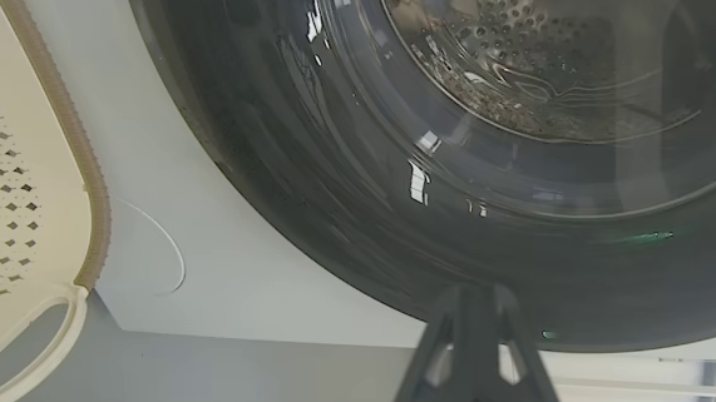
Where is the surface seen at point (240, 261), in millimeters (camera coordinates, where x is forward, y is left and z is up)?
(510, 88, -47)

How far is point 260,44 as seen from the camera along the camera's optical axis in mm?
343

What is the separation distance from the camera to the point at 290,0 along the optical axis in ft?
1.102

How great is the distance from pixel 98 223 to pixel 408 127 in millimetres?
218

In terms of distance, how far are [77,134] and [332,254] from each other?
0.182 metres

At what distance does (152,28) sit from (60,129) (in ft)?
0.387

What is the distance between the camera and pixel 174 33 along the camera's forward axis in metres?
0.349

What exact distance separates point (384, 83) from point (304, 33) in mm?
58

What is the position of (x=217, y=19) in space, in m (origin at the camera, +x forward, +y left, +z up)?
(0.338, 0.070, 0.094)

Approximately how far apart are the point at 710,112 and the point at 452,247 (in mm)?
176

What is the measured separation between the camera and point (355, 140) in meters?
0.374

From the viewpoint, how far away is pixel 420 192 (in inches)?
15.19

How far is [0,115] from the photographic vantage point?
43.3 cm

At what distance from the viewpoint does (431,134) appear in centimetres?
38.8

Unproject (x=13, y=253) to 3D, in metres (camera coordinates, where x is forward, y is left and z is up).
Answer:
(0.453, 0.221, -0.034)

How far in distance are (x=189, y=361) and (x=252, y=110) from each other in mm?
452

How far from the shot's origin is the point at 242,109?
1.178ft

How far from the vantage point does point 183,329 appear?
0.594 meters
